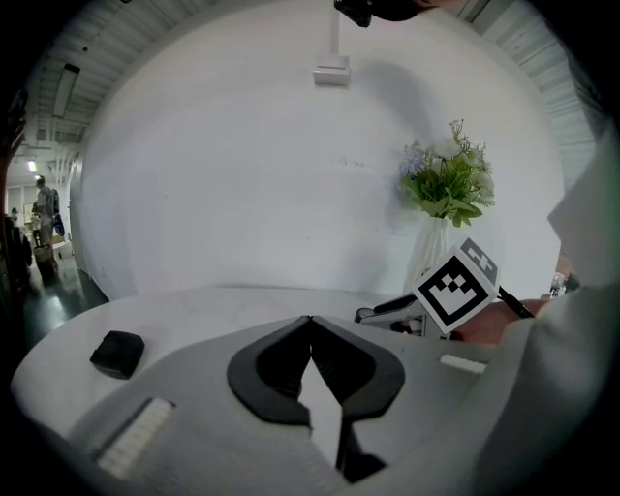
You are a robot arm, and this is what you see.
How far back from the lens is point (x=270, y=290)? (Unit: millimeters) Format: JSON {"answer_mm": 338}
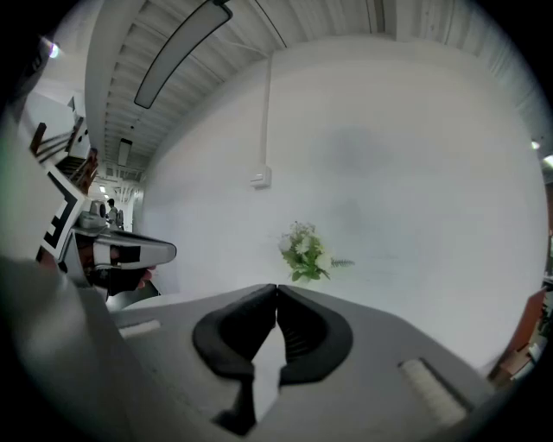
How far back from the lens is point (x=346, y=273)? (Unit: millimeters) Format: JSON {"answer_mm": 409}
